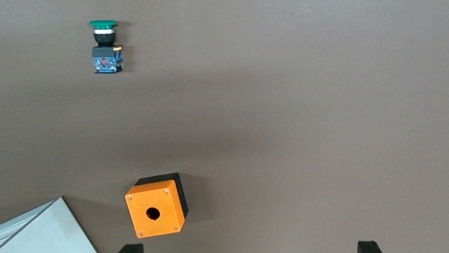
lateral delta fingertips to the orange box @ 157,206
left 16.9 centimeters
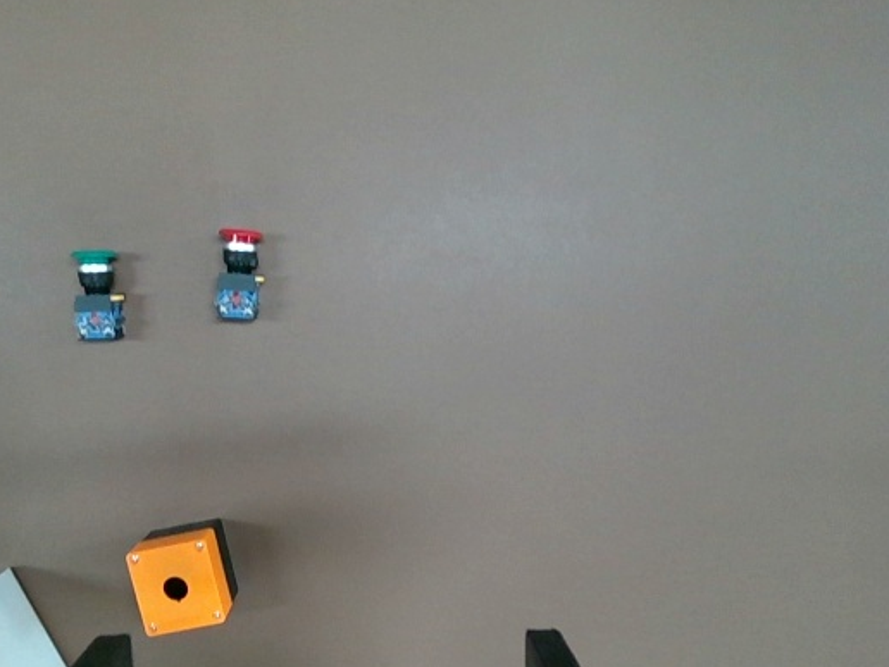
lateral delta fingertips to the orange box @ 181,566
left 15.2 centimeters
